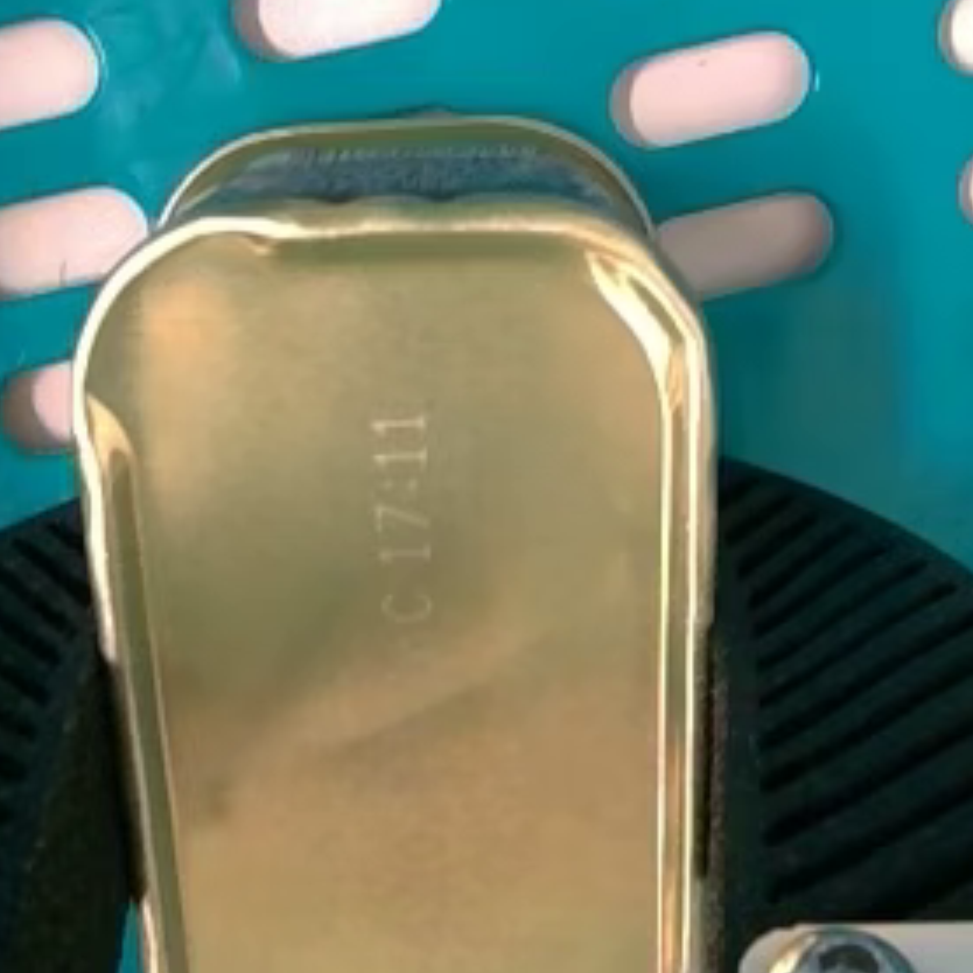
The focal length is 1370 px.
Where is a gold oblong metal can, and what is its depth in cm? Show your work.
Position in the image: (400, 383)
Edge pixels: (118, 688), (704, 636)
Apparent span = sqrt((704 - 118)^2 + (688 - 636)^2) = 588 px
Actual span: about 4.5 cm
Distance from the camera = focal length * actual span / apparent span = 1370 * 4.5 / 588 = 10.5 cm
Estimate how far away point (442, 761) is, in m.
0.108
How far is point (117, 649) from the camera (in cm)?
10.4
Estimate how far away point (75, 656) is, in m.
0.104
